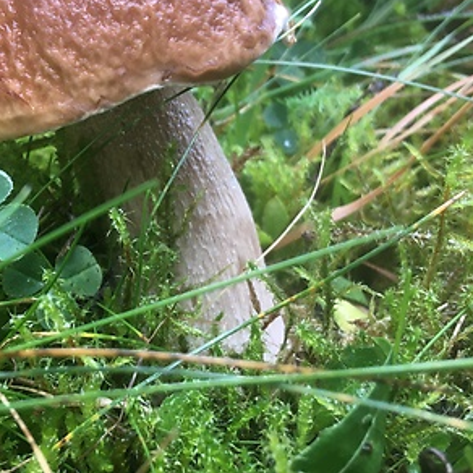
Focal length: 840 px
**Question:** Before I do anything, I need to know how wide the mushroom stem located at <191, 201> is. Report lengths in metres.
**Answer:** 0.03 m.

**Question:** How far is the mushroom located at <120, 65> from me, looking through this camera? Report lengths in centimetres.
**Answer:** 17 cm.

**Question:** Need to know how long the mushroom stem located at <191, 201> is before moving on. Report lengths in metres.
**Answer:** 0.07 m.

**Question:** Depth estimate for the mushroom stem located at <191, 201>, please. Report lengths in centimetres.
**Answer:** 21 cm.

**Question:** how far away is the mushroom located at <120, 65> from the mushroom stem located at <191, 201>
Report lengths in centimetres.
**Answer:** 5 cm.

